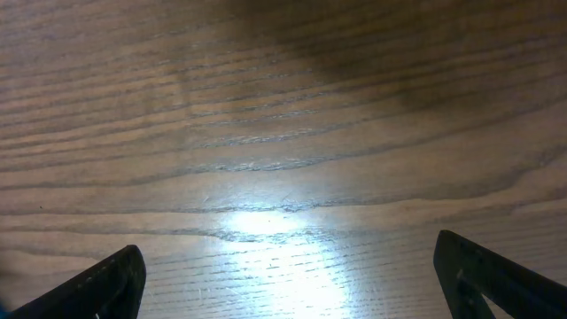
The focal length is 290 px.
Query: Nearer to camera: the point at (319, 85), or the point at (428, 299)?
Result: The point at (319, 85) is closest.
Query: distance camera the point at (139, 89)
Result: Approximately 15.9 centimetres.
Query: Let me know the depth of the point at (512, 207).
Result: 15.9 centimetres.
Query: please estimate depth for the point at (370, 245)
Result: Depth: 17.0 centimetres.
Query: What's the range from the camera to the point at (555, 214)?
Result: 15.8 centimetres or so.
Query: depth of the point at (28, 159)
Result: Around 17.4 centimetres.
